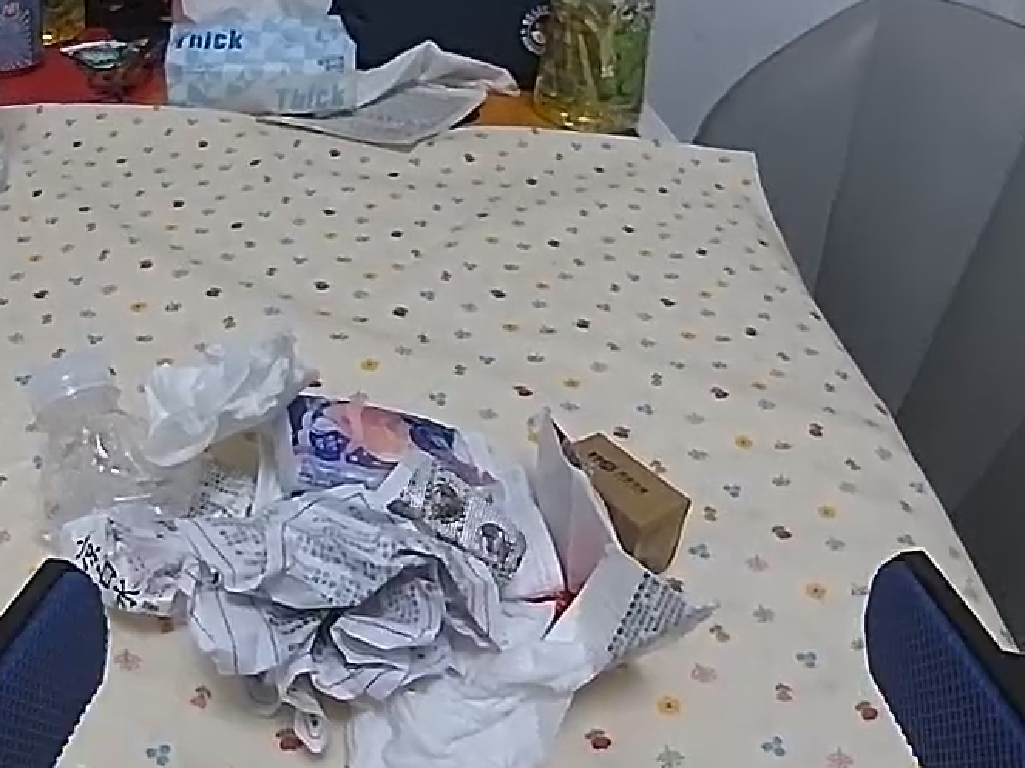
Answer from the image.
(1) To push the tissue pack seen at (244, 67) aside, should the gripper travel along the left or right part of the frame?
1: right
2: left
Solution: 2
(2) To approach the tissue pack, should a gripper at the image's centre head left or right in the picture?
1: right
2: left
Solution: 2
